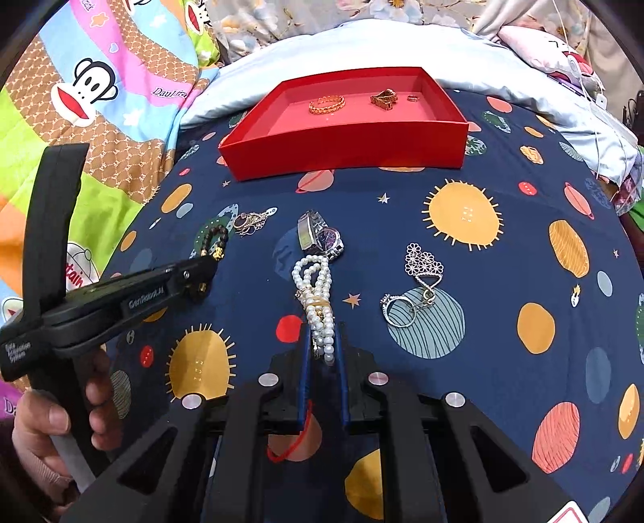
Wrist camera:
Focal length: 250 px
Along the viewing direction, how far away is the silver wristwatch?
6.8 in.

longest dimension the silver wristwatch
1.6 in.

